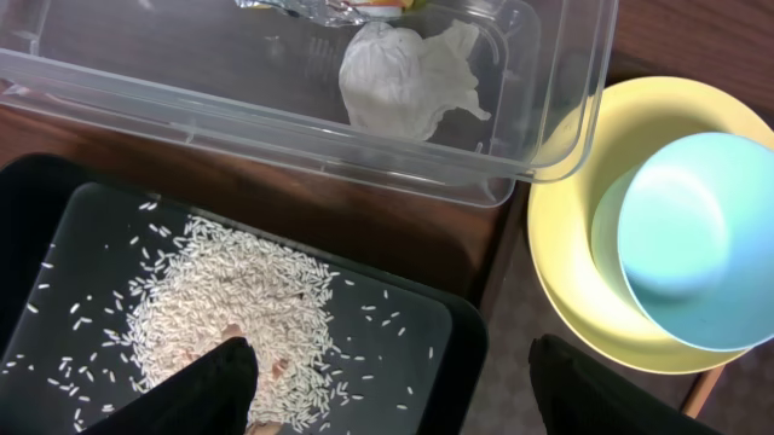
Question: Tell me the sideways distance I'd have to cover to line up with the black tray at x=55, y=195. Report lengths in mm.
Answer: left: 197

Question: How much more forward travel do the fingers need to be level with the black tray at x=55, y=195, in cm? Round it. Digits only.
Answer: 14

